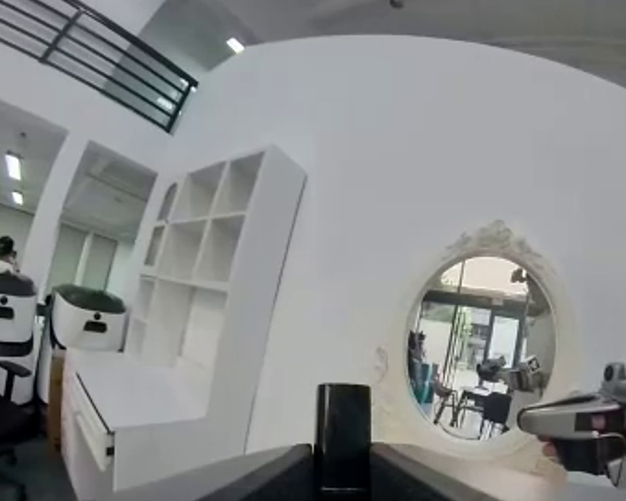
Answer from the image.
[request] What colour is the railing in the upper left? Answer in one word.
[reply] Black
[request] Which of these two is further from the camera: the point at (409,248), the spot at pixel (342,487)?
[reply] The point at (409,248)
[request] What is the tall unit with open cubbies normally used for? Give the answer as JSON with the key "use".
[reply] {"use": "storing and displaying items"}
[request] From where this photo was taken, how far away is the point at (462,89)?
[reply] 41.4 in
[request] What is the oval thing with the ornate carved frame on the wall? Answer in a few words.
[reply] A decorative wall mirror
[request] Calculate the distance from the spot at pixel (342,487) to the point at (152,448).
[reply] 42.0 in
